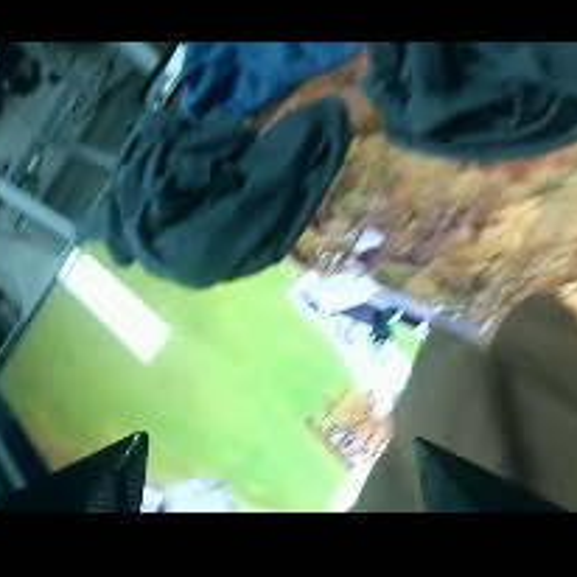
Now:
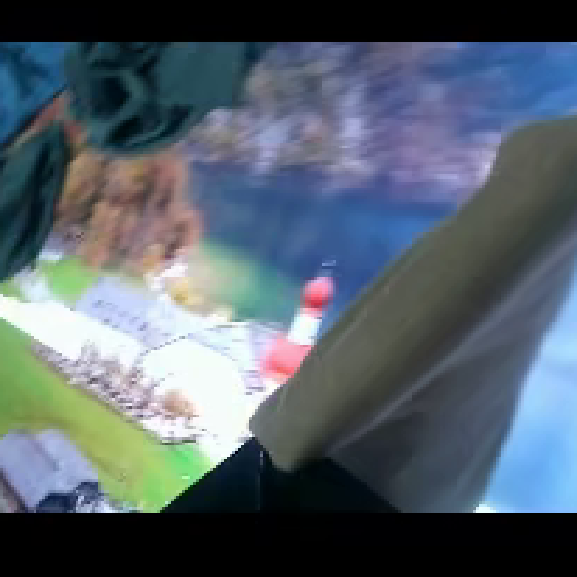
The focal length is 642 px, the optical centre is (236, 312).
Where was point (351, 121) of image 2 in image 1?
out of view
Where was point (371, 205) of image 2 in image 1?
out of view
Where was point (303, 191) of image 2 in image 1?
out of view
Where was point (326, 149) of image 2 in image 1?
out of view
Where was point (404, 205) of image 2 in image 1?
out of view
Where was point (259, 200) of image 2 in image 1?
out of view
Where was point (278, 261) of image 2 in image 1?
out of view
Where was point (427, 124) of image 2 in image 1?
out of view
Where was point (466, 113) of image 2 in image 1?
out of view
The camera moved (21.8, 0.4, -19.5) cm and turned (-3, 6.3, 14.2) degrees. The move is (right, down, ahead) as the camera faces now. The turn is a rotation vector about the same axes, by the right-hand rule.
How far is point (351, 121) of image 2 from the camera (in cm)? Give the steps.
In image 1: out of view, so can't triangulate
Depth by eye ~ 52.0 cm
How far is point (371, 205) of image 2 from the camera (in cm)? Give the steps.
In image 1: out of view, so can't triangulate
Depth by eye ~ 49.9 cm
